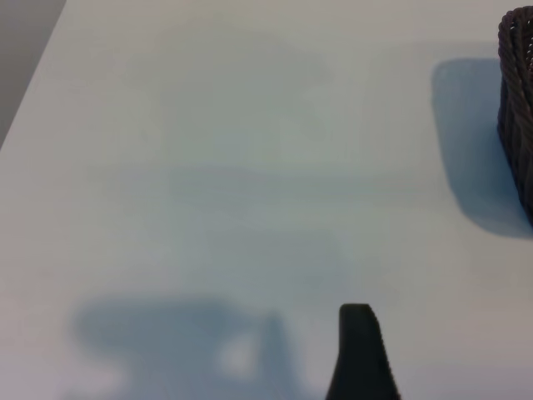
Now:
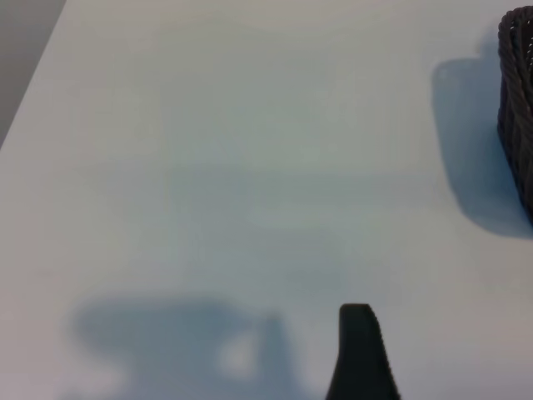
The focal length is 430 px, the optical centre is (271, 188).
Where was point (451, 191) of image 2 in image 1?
[451, 191]
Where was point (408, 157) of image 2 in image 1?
[408, 157]
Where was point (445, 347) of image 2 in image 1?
[444, 347]
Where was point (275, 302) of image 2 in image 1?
[274, 303]
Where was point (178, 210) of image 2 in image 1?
[178, 210]
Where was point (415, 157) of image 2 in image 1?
[415, 157]
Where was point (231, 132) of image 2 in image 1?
[230, 133]
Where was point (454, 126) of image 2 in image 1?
[454, 126]
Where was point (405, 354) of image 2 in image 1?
[404, 355]
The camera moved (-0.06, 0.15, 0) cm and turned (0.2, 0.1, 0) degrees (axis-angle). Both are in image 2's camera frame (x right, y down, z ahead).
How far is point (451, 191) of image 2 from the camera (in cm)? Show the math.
Same point in image 1: (451, 191)
Lens distortion: small
Corrected for the turn = (451, 191) rotated by (-0.2, -0.1, 0) degrees = (450, 192)
Disparity in x = 450 - 451 = -1 px, too small to triangulate
Depth ~ 33.0 cm
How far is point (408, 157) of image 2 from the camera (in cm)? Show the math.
Same point in image 1: (408, 157)
Lens distortion: small
Corrected for the turn = (408, 157) rotated by (-0.2, -0.1, 0) degrees = (407, 159)
Disparity in y = 159 - 157 = 2 px, too small to triangulate
Depth ~ 34.9 cm
